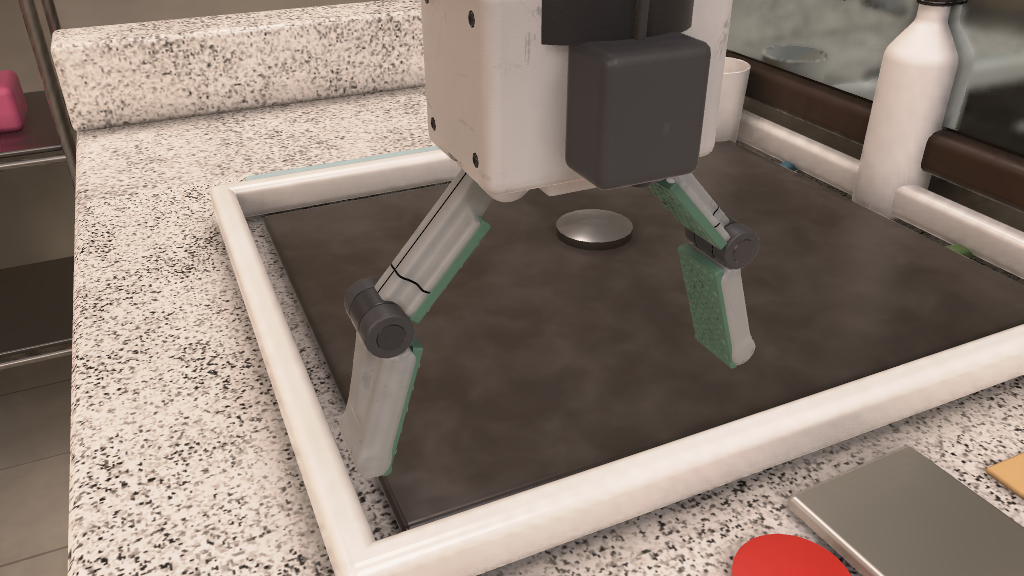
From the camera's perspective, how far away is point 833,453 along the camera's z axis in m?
0.506

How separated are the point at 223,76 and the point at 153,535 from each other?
767 mm

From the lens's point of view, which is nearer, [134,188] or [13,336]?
[134,188]

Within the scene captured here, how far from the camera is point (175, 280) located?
0.700 meters

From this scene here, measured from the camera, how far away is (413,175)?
0.849 m

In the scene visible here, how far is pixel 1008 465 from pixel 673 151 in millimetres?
400

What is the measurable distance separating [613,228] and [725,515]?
0.320 metres

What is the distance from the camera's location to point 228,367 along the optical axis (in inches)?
23.18

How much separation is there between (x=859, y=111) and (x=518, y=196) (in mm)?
691

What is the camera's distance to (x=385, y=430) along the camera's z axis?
26.2 cm

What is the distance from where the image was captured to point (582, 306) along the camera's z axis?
63.2 centimetres

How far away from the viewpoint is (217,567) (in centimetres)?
43.2

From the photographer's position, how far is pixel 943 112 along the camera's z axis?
2.441 feet

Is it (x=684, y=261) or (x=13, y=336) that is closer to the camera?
(x=684, y=261)

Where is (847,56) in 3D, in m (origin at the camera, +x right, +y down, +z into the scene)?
(0.345, -0.238, 0.835)

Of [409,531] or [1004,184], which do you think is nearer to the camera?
[409,531]

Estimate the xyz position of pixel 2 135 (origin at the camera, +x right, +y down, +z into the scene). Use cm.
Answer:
(-95.7, -28.6, 152.6)

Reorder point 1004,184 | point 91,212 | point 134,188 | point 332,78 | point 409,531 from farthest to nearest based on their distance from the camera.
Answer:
point 332,78
point 134,188
point 91,212
point 1004,184
point 409,531

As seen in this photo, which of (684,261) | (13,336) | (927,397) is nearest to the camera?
(684,261)

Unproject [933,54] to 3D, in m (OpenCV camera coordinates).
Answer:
(0.372, -0.206, 0.717)

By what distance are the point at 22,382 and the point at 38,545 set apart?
2.012 feet

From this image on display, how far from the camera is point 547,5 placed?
0.203 metres

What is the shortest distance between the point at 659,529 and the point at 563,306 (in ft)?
0.723
